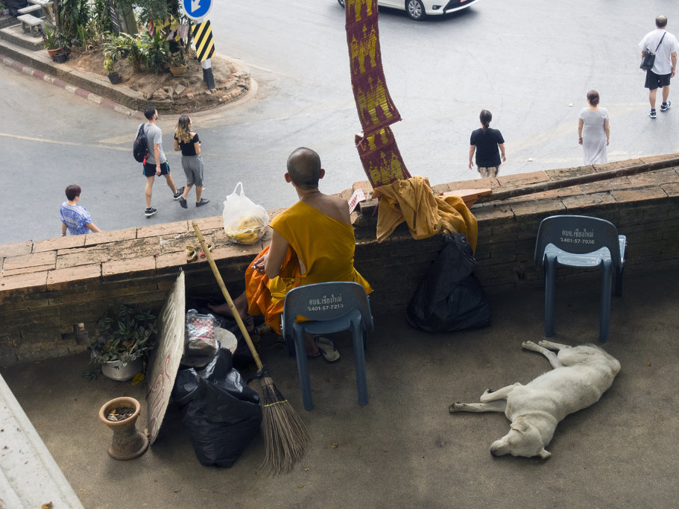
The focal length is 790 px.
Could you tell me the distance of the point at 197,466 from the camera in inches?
203

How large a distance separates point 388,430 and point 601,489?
137 centimetres

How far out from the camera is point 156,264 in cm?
581

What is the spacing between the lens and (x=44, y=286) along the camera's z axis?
18.6 feet

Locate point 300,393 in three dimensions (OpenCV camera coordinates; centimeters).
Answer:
(-28, 101, 570)

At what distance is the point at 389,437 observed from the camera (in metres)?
5.24

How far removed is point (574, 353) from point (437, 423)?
1.08 meters

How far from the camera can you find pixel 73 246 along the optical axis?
609 centimetres

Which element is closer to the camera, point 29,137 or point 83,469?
point 83,469

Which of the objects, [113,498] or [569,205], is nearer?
[113,498]

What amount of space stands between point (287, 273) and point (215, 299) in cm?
80

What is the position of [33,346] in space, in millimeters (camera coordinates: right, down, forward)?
(-2358, 712, 6020)

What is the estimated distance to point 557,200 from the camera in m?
6.19

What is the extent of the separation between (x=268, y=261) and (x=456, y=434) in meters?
1.70

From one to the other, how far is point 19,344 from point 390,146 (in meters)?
3.20

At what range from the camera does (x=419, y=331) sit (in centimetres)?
614

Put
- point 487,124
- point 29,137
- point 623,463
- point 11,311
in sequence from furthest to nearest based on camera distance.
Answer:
point 29,137, point 487,124, point 11,311, point 623,463

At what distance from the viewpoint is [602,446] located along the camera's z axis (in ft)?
16.4

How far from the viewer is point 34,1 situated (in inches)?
757

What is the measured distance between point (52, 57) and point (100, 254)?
12.7 metres

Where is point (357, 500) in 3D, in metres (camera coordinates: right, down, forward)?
(0.11, 1.49, 4.81)

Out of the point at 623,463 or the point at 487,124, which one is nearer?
the point at 623,463

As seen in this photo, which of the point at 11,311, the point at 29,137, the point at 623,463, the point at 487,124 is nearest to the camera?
the point at 623,463
